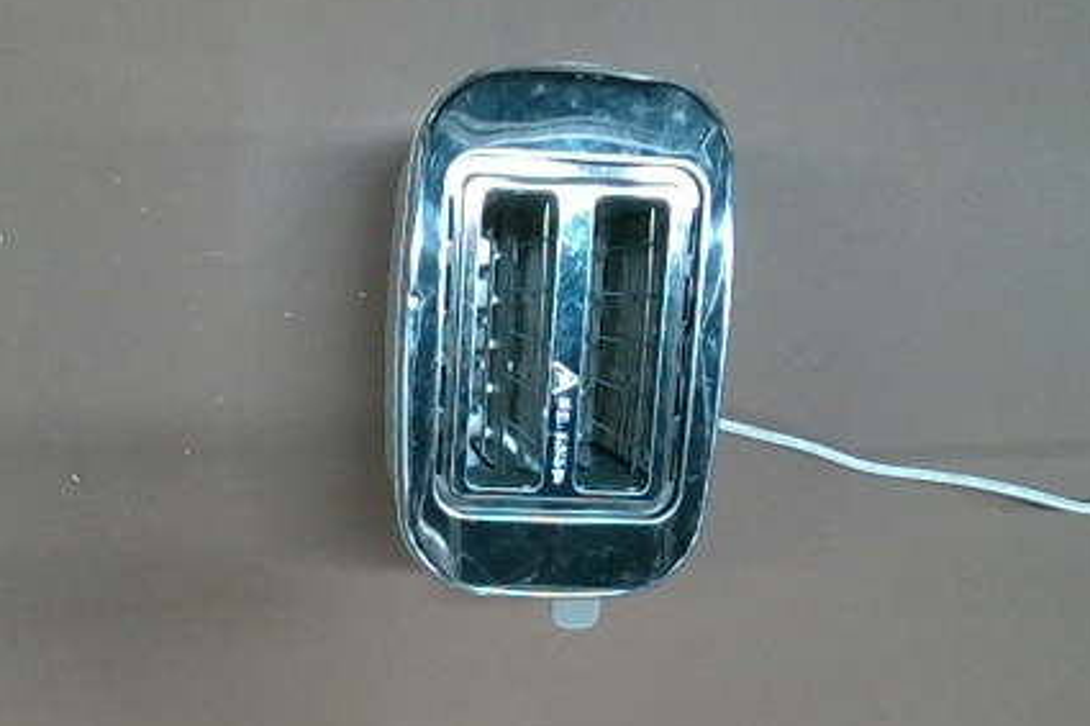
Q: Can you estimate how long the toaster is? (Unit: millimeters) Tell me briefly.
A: around 247mm
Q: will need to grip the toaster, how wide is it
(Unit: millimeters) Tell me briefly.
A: 157mm or so.
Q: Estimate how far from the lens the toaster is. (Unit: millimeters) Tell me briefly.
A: 450mm.
